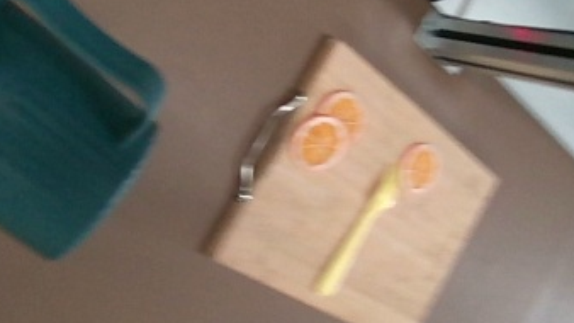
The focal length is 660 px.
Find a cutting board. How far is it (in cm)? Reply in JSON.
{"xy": [277, 237], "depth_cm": 64.0}
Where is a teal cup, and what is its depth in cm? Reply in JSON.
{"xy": [19, 109], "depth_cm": 24.1}
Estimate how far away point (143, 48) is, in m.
0.532
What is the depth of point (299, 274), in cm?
66.9
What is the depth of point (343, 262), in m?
0.692
